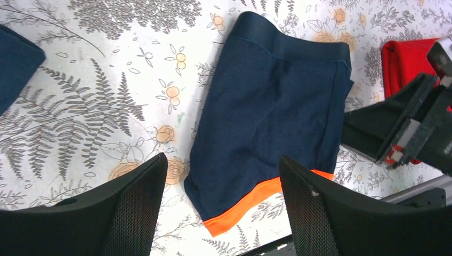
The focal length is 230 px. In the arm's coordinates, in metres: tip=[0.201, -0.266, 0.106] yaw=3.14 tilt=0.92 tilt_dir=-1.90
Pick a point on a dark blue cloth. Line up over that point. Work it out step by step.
Dark blue cloth: pixel (272, 117)
Going straight down, the gripper lands at: (190, 147)
Offset right in the picture ≈ 0.087 m
Offset up in the picture ≈ 0.032 m
Picture right, in the arm's axes = (cos(yaw), sin(yaw)) = (cos(3.14), sin(3.14)) = (-1.000, 0.002)
Picture up, in the arm's axes = (-sin(yaw), cos(yaw)) = (-0.002, -1.000)
Move = offset right × picture right + offset up × picture up = 0.087 × (-1.000, 0.002) + 0.032 × (-0.002, -1.000) = (-0.087, -0.032) m
Goal = tip + move = (0.201, -0.266) + (-0.087, -0.032) = (0.114, -0.298) m
Length of the move = √((-0.087)² + (-0.032)²) = 0.093 m
Lined up already (within 0.02 m)? 0.093 ≥ 0.02, so no
